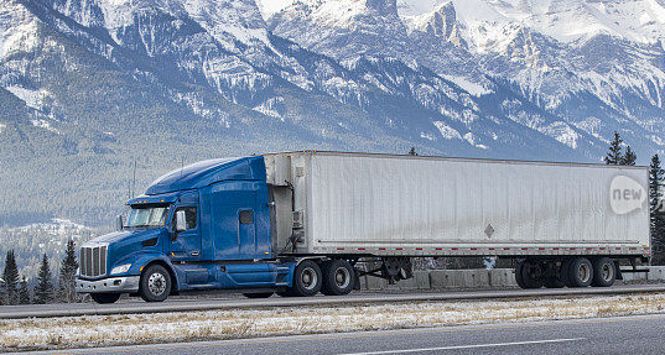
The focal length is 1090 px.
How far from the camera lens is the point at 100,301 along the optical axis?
28520 millimetres

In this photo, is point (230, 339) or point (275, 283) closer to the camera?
point (230, 339)

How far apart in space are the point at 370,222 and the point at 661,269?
67.4 feet

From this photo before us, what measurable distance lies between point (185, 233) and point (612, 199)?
14.4 m

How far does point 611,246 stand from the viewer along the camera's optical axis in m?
34.2

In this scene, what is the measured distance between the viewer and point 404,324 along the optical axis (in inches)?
621

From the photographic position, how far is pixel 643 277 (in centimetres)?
4523

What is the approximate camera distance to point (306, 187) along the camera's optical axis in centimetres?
2975

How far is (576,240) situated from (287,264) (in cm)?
976

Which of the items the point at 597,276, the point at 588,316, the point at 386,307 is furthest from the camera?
the point at 597,276

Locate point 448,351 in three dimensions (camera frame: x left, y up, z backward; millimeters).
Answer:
(-1243, -1866, -11548)

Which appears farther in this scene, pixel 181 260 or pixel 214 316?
pixel 181 260

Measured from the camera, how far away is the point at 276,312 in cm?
2029

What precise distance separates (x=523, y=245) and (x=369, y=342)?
20.5 metres

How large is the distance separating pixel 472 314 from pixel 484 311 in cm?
117

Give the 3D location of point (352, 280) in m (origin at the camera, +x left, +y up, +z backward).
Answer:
(-0.56, -2.88, -30.49)

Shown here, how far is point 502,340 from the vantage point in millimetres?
12751

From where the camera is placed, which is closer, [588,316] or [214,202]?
[588,316]

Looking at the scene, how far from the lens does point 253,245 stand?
95.1ft

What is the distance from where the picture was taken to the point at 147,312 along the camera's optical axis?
845 inches

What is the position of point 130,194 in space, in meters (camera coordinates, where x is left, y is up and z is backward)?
(5.77, -0.50, -31.46)

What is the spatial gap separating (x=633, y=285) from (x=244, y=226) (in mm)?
15237

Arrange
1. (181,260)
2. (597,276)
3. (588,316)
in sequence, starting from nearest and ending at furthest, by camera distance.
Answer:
(588,316)
(181,260)
(597,276)
